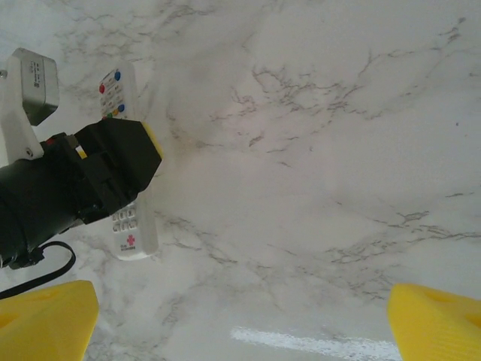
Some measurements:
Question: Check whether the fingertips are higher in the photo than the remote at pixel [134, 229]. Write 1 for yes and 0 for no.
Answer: 0.

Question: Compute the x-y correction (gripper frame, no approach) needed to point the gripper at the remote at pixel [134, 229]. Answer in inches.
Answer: Left by 3.6 inches; down by 2.7 inches.

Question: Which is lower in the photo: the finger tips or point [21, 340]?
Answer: Point [21, 340].

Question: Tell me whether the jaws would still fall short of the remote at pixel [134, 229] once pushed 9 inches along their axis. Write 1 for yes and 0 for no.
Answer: 0

